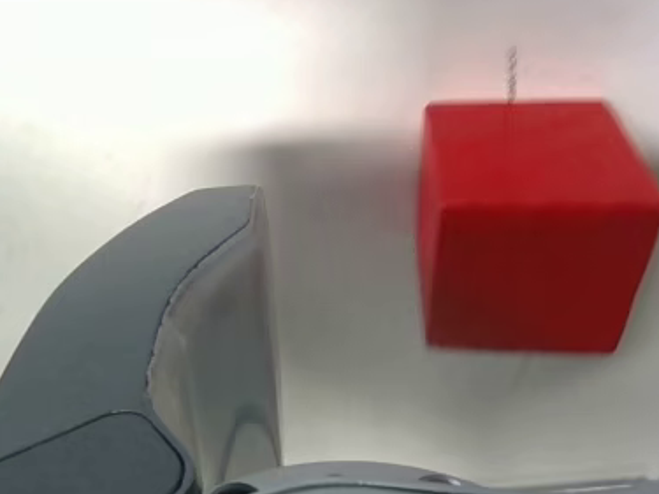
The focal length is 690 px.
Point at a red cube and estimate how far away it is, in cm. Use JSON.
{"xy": [542, 206], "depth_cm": 12.0}
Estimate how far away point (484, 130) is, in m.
0.141
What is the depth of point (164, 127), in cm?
16.6
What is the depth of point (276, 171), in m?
0.170
